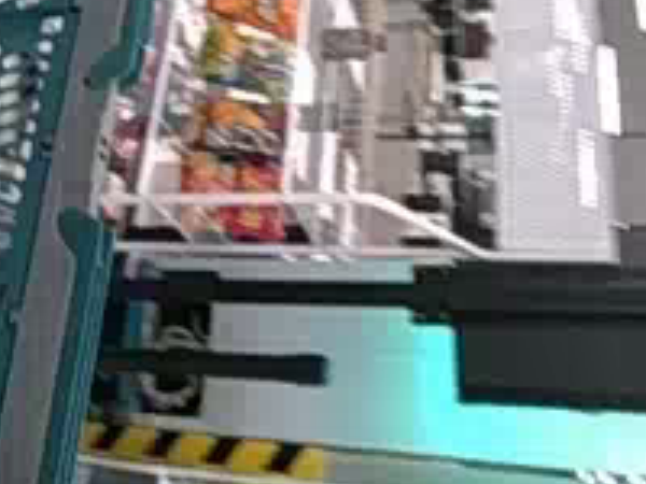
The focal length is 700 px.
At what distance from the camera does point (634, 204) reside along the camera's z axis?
550.6cm

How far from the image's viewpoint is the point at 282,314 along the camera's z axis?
7.277 ft

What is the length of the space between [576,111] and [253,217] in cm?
65.6

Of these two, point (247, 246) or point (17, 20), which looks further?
point (247, 246)

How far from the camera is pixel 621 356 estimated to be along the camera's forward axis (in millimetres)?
1293

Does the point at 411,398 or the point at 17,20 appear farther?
the point at 411,398

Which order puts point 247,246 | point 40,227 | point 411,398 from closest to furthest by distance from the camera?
1. point 40,227
2. point 247,246
3. point 411,398

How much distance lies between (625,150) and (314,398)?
4.370 metres

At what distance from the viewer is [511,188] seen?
4.528 feet

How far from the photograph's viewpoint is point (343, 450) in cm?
205.2

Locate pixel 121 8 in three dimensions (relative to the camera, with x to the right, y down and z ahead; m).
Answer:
(-0.119, -0.138, 0.394)

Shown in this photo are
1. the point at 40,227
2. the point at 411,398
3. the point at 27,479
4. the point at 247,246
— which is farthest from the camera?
the point at 411,398

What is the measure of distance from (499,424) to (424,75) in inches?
254.00

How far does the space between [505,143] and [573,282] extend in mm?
301

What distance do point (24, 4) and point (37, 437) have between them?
0.862 feet

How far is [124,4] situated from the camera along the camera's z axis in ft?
1.294

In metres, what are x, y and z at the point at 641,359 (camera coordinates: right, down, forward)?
(0.535, 0.199, 1.288)

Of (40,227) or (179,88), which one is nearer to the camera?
(40,227)

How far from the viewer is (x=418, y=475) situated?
1982mm

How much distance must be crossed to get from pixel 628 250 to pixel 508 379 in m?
0.320

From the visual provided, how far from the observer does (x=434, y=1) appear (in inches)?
316.99

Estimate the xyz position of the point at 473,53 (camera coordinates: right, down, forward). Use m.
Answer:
(1.787, -2.310, 8.714)

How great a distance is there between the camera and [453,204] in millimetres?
9032
